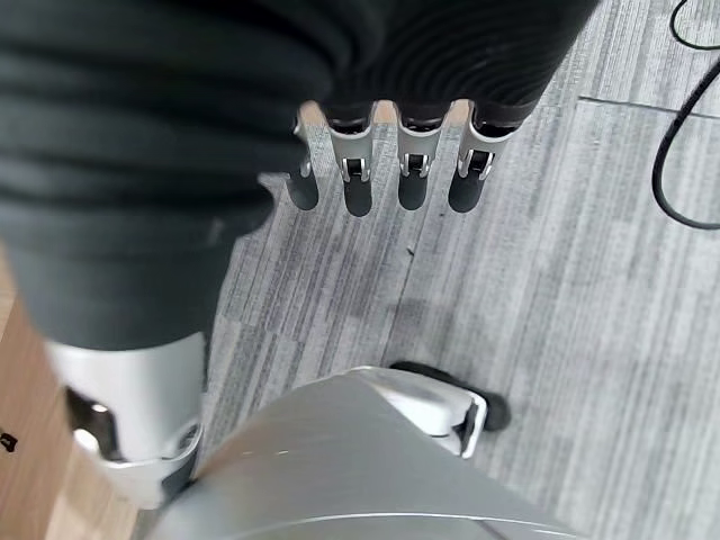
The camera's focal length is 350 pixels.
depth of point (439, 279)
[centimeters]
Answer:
Depth: 55.2 centimeters.
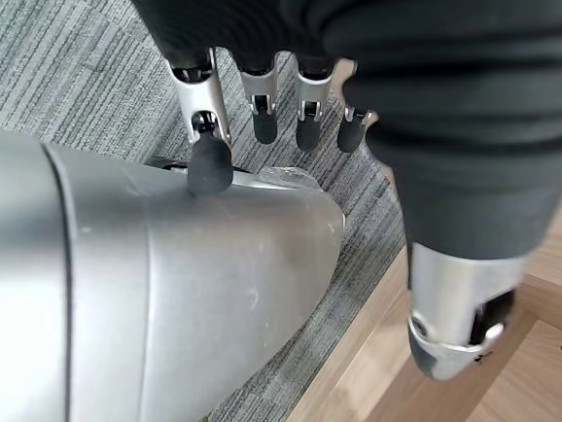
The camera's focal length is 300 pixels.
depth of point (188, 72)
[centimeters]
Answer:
Depth: 11.3 centimeters.
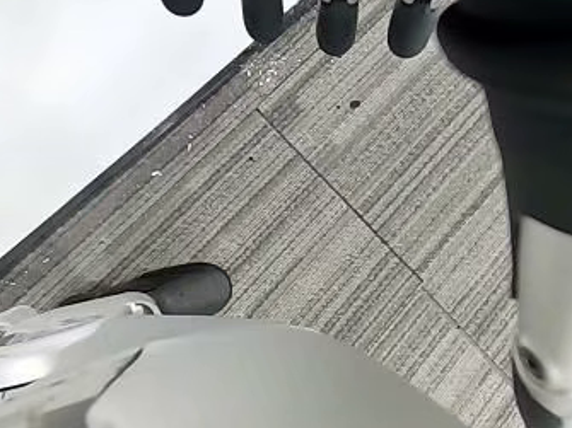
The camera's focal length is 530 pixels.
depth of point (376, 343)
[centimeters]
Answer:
Depth: 66.0 centimeters.
